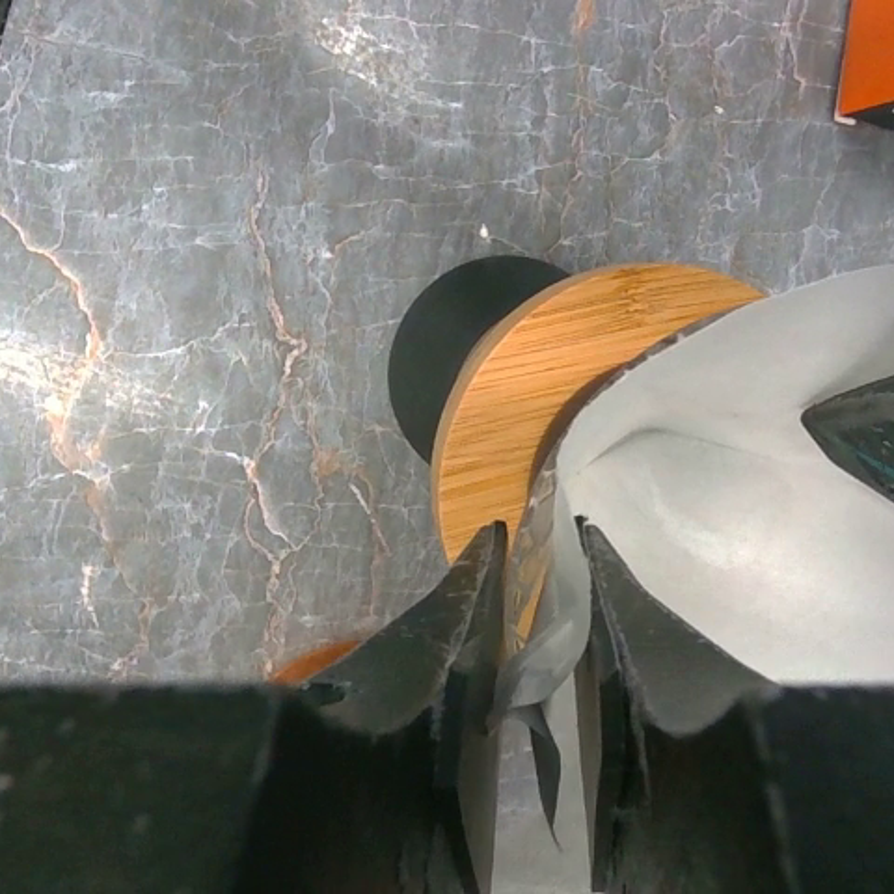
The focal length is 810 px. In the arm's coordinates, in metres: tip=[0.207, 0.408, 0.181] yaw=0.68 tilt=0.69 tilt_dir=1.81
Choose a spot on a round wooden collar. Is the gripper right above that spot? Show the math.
Round wooden collar: pixel (613, 308)
Where the gripper would land: (499, 496)
Offset right in the picture ≈ 0.026 m
Offset up in the picture ≈ 0.040 m
Picture right, in the arm's axes = (cos(yaw), sin(yaw)) = (cos(0.68), sin(0.68)) = (0.778, 0.629)
Picture up, in the arm's axes = (-sin(yaw), cos(yaw)) = (-0.629, 0.778)
Move = offset right * picture right + offset up * picture up = 0.026 * (0.778, 0.629) + 0.040 * (-0.629, 0.778) = (-0.005, 0.047) m
Goal = tip + move = (0.207, 0.408) + (-0.005, 0.047) = (0.202, 0.455) m
Length of the move = sqrt((-0.005)^2 + 0.047^2) = 0.047 m
Lined up (within 0.02 m)? 0.047 >= 0.02, so no
